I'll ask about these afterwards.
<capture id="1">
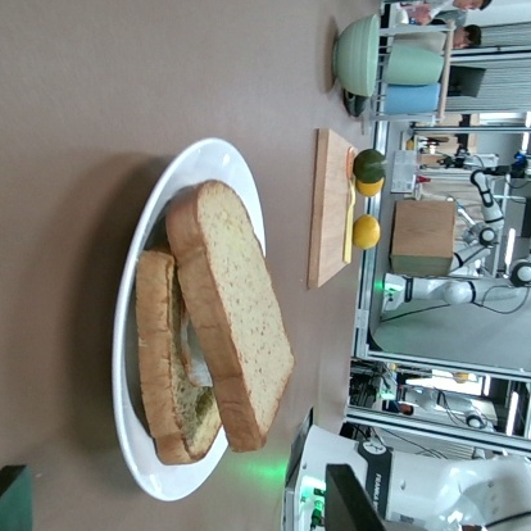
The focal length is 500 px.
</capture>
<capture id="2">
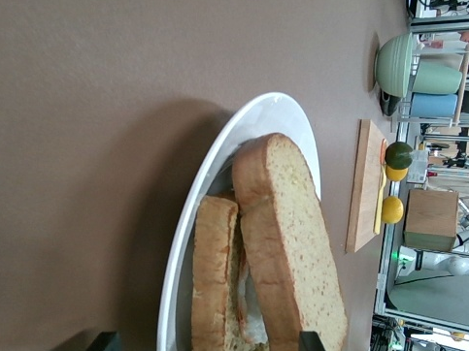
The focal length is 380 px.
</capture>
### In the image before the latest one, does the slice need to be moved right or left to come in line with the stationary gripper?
Left.

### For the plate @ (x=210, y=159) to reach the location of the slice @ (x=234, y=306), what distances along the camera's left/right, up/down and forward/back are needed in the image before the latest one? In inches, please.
Right 0 inches; down 3 inches; back 2 inches.

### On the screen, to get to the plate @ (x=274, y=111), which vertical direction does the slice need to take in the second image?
Up.

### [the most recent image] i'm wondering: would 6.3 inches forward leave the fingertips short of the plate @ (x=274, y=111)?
No.

